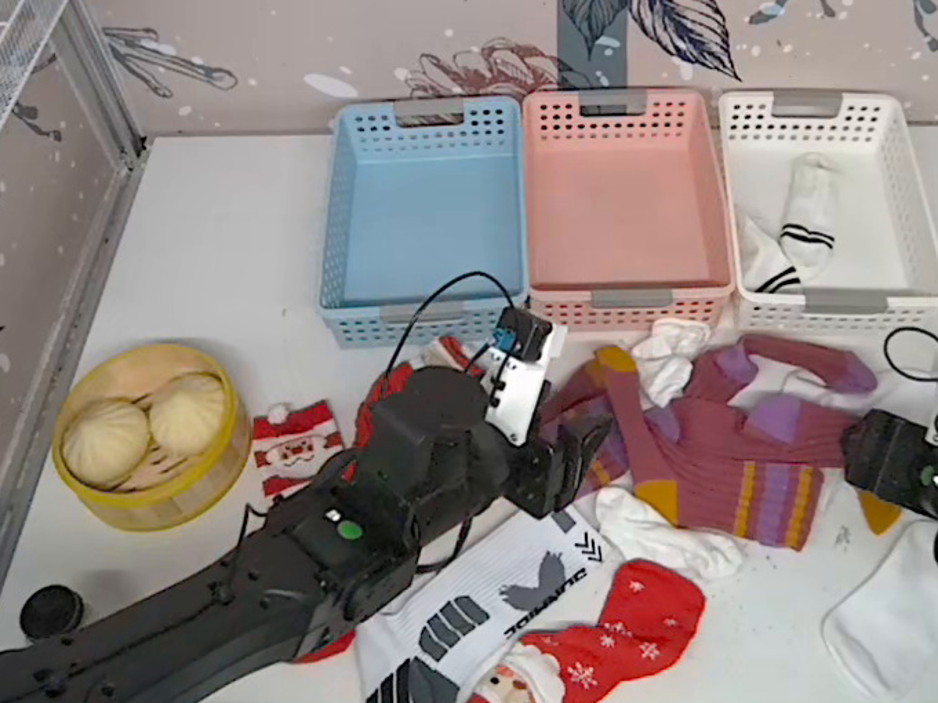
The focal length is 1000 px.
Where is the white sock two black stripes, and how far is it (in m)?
(810, 230), 1.102 m
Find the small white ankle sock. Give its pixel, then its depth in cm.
(632, 534), 88.7 cm
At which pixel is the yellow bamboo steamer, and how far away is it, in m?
(148, 439), 0.917 m
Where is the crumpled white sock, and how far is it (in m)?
(672, 348), 1.013 m
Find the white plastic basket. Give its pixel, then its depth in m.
(831, 203), 1.145 m
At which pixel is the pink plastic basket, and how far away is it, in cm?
(628, 192), 117.6 cm
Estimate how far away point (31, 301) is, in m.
1.133
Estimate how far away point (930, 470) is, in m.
0.774
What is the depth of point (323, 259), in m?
1.019
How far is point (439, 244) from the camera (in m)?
1.131
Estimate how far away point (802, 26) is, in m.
1.192
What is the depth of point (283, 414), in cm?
96.8
